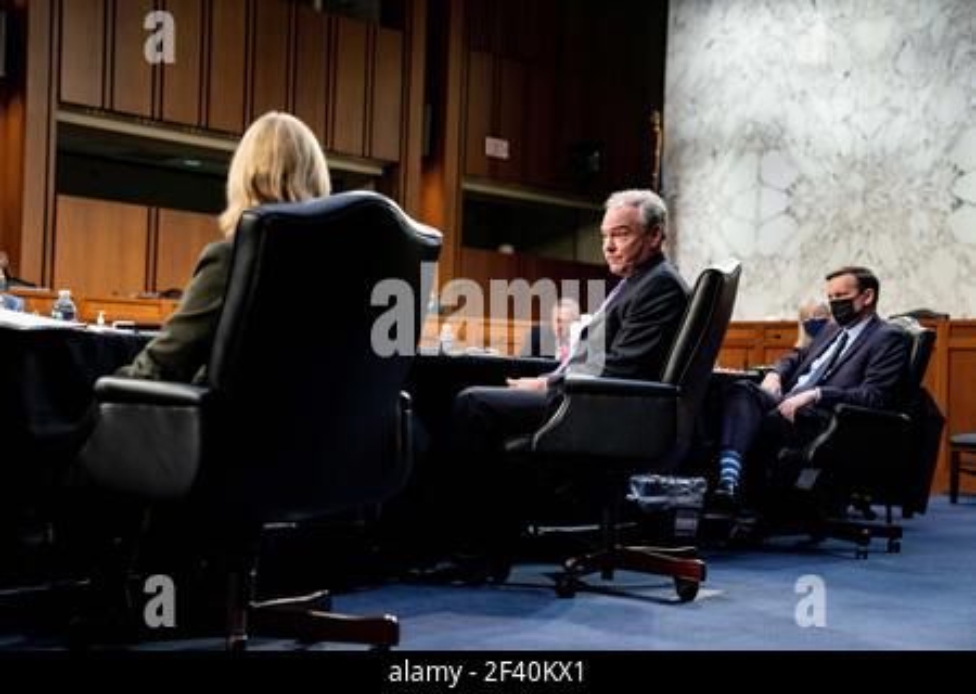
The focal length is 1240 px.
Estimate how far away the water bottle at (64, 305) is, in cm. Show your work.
Opposite edges: (64, 288), (64, 321)
Actual size ≈ 10.1 cm
Size in the image = 321 - 288 = 33 px
Distance = focal length × actual size / size in the image = 1240 × 10.1 / 33 = 379.5 cm
